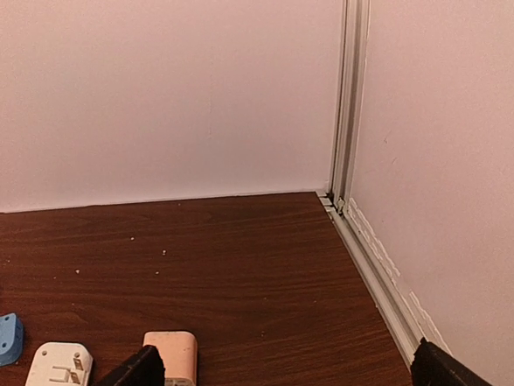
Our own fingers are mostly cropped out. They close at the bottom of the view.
[INFO] side offset from the jaws to the white adapter at <61, 367>: 18.2 cm left
[INFO] the white adapter at <61, 367> vertical displacement from gripper boresight, wrist camera: 9.9 cm down
[INFO] the white adapter at <61, 367> along-axis distance ahead of gripper: 4.0 cm
